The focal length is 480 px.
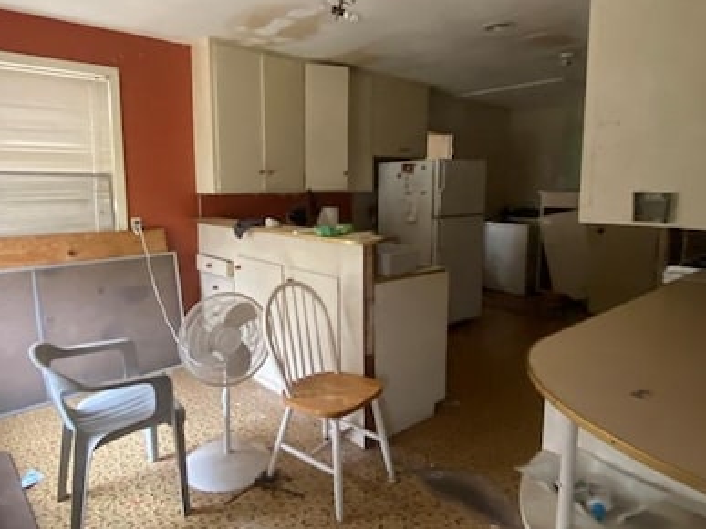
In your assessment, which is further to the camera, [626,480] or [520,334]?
[520,334]

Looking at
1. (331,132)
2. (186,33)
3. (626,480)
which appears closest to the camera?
(626,480)

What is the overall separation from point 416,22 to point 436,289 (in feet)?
5.32

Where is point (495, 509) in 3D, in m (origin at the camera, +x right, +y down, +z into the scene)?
(0.56, 0.99, 2.06)

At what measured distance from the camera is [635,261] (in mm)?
4364

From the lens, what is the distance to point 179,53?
3239 millimetres

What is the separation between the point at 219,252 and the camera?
328cm

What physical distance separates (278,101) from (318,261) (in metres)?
1.64

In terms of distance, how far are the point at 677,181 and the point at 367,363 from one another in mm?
1731

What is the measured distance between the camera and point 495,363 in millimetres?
3603

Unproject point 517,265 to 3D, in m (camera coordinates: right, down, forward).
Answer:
(1.73, -0.01, 5.33)

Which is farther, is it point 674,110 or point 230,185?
point 230,185

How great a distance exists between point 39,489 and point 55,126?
2.05 m

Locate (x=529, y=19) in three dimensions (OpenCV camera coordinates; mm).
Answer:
(1039, -1474, 2890)

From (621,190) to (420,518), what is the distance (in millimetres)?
1572

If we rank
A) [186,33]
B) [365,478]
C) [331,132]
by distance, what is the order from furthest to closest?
[331,132] → [186,33] → [365,478]

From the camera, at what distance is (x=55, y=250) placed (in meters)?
2.84

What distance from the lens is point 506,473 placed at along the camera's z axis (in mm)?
2298

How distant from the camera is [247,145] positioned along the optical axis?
342cm

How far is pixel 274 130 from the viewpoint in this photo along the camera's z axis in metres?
3.56

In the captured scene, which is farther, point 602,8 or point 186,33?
point 186,33

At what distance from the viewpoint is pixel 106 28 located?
114 inches

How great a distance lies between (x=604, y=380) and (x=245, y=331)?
1449 millimetres
